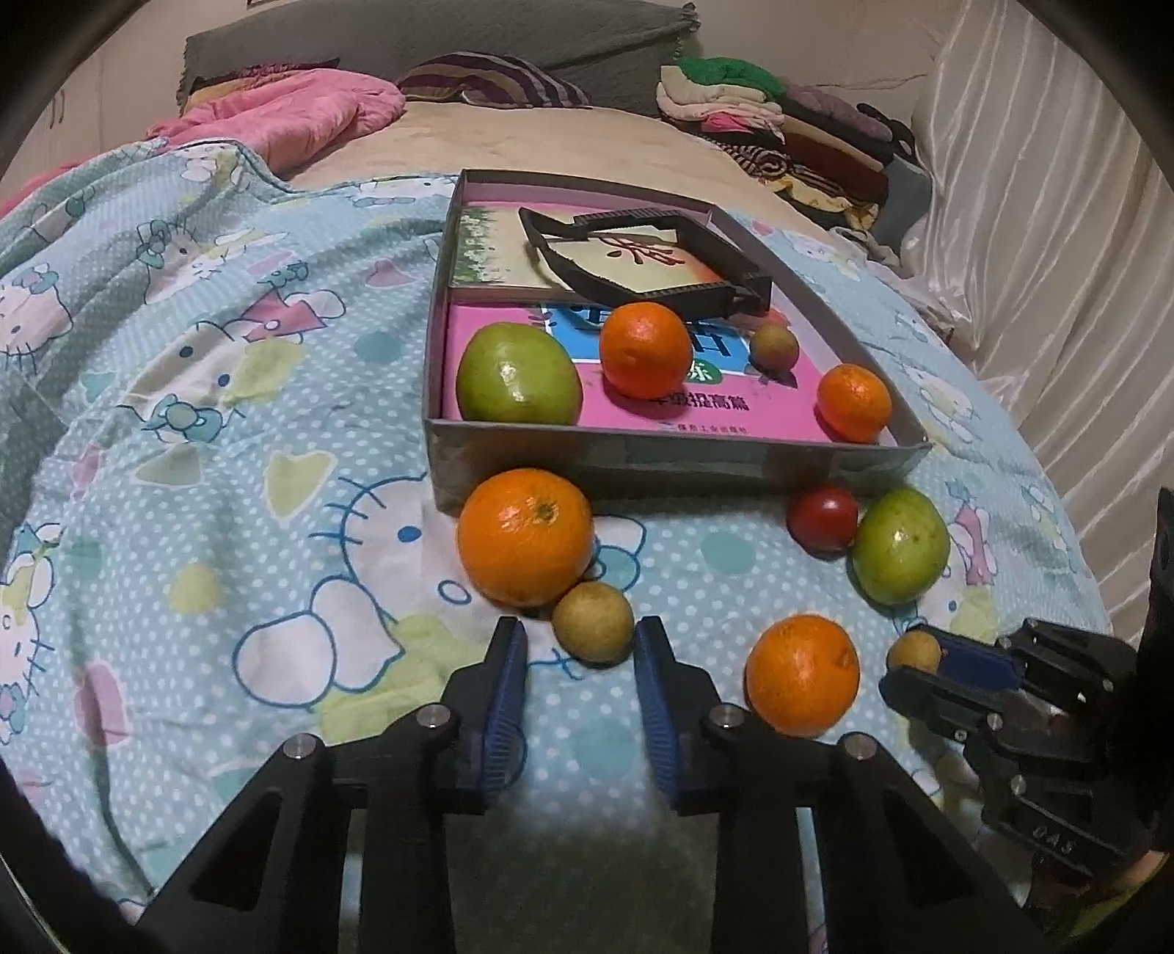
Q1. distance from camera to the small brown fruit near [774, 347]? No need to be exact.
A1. ~211 mm

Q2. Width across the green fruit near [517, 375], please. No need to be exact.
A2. ~38 mm

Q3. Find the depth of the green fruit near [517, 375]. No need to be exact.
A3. ~129 mm

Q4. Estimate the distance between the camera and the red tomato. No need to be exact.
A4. ~162 mm

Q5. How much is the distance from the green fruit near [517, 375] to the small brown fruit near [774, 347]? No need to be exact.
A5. ~152 mm

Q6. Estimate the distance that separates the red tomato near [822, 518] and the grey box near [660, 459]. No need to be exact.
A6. ~76 mm

